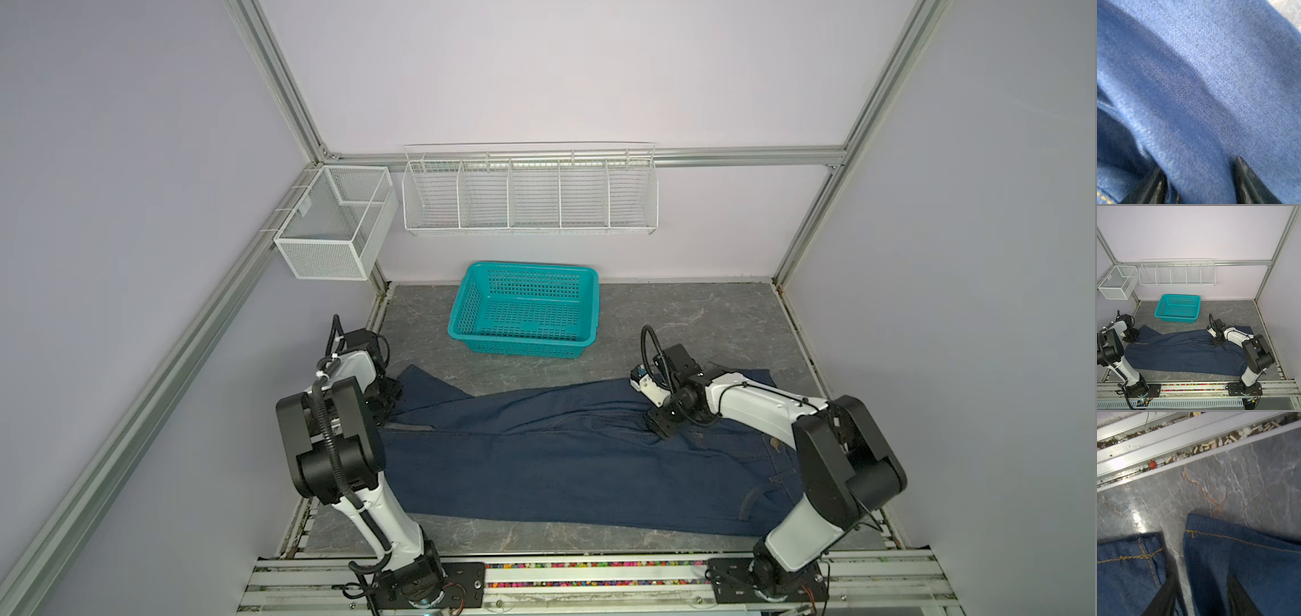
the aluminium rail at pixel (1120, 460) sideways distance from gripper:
70 mm to the left.
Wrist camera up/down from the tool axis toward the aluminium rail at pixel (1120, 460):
Up.
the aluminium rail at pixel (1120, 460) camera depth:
107 mm.
